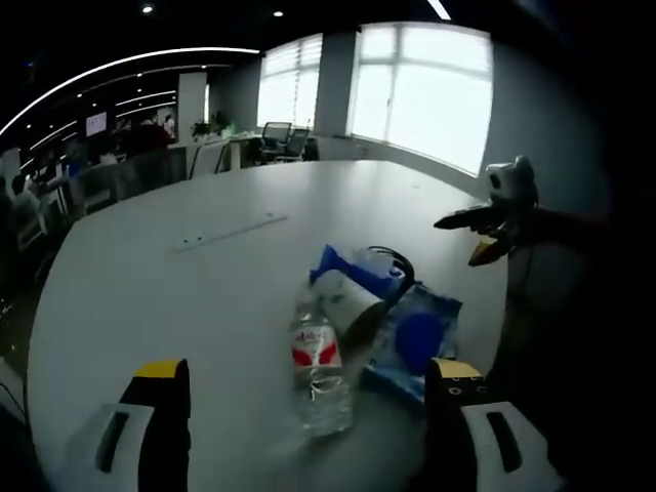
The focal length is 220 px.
### please estimate depth for point (289, 407)
Answer in mm. Reply in plain English.
The depth is 203 millimetres.

### Can you tell how far point (364, 259) is from the camera in mm? Reply in plain English.
336 millimetres from the camera.

### Which is further into the scene, point (382, 107) or point (212, 146)? Reply in plain English.
I'd go with point (382, 107).

### Estimate, in the real 3D scene, the distance from point (315, 359) to point (289, 407). Answer in mm. Reply in plain English.
Looks like 73 millimetres.

### Between point (350, 438) and point (212, 146), how far is it in mm? Reply in plain English.
Roughly 1238 millimetres.

### Point (350, 438) further away than point (213, 106)?
No.

### what is distance of point (315, 359) to the camera
Answer in mm. Reply in plain English.
Its depth is about 203 millimetres.

